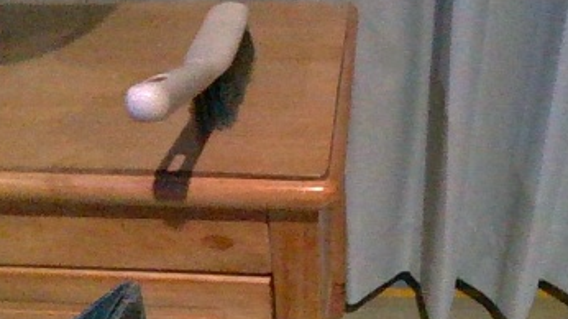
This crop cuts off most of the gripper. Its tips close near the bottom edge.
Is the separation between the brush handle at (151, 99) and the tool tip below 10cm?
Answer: no
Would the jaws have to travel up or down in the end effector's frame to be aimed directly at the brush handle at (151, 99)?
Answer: down
